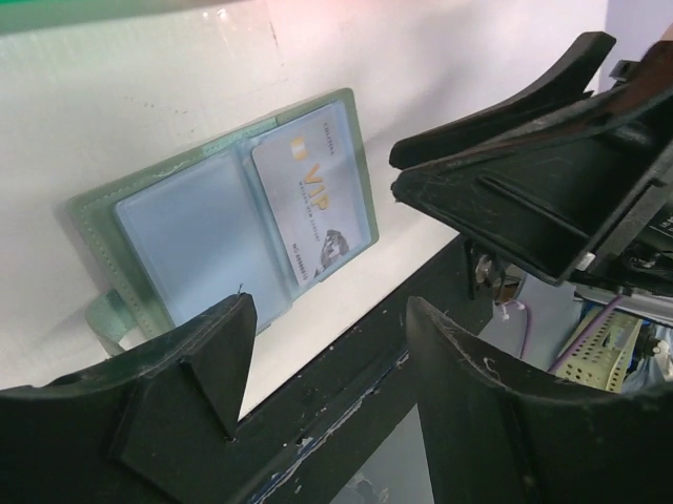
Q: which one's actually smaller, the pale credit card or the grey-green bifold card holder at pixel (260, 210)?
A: pale credit card
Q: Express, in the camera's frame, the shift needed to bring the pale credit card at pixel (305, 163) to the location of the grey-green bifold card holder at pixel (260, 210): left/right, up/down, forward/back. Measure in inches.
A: 0.9 left, 1.1 down, 0.5 back
